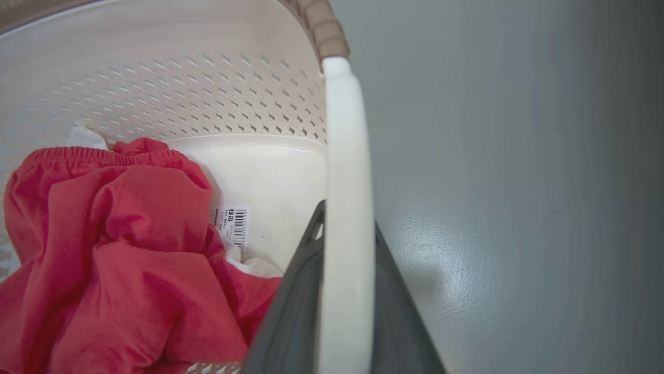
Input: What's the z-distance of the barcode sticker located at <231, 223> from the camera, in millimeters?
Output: About 219 millimeters
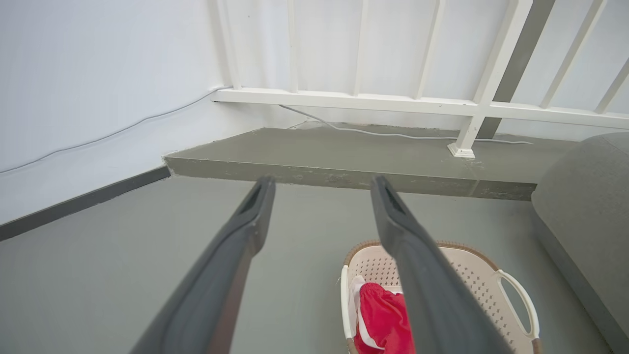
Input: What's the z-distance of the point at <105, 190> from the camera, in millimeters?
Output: About 736 millimeters
